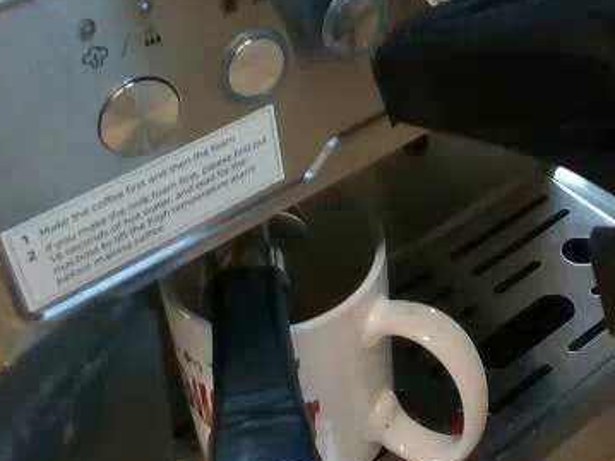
<question>From the viewpoint of the camera, is the knob at pixel (139, 117) to the right or left of the white mug at pixel (341, 345)?</question>
<answer>left</answer>
<question>Check this for me: is the knob at pixel (139, 117) wider than 3.4 cm?</question>
<answer>no</answer>
<question>To be centred horizontally in the shot, must the shiny steel espresso machine at pixel (127, 41) move to the right or to the left?</question>
<answer>right</answer>
<question>To reach the shiny steel espresso machine at pixel (127, 41), which vertical direction in the picture must the white mug at pixel (341, 345) travel?</question>
<answer>up</answer>
<question>As the frame is displayed, does the shiny steel espresso machine at pixel (127, 41) sit down or up from the knob at pixel (139, 117)?</question>
<answer>up</answer>
<question>If someone dragged the knob at pixel (139, 117) to the white mug at pixel (341, 345), would that drag bring the object closer to the camera or farther from it?</question>
<answer>farther</answer>
<question>To end up at the shiny steel espresso machine at pixel (127, 41), does the white mug at pixel (341, 345) have to move farther from the camera or closer to it?</question>
<answer>closer</answer>
